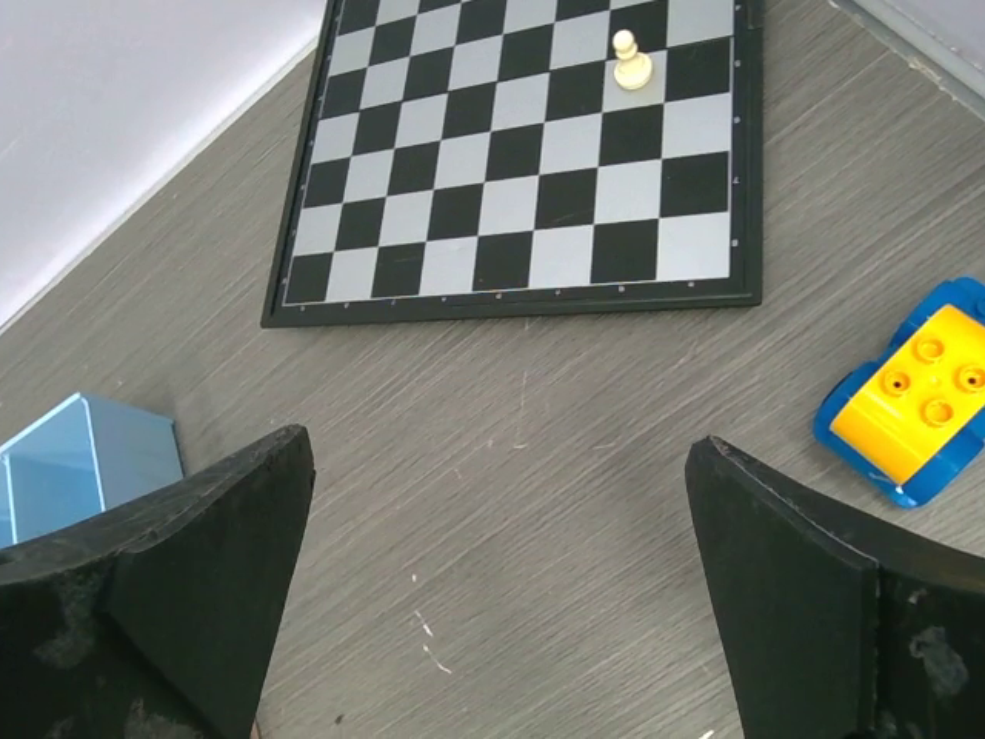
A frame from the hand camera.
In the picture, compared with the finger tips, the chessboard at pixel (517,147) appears higher.
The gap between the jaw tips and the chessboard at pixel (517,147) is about 29.2 cm.
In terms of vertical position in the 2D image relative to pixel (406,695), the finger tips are further up.
